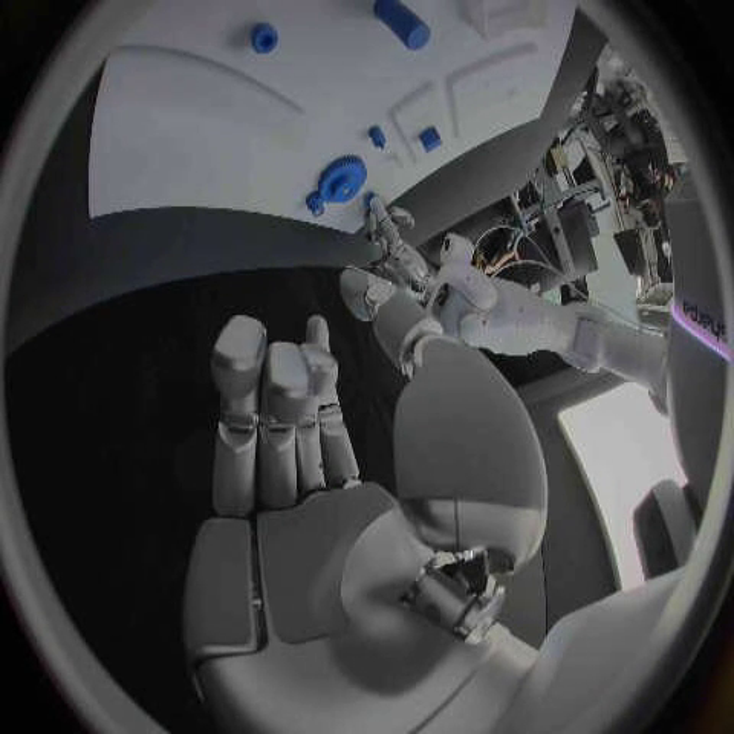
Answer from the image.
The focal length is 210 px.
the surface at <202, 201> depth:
138 mm
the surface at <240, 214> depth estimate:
191 mm
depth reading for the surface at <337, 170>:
189 mm
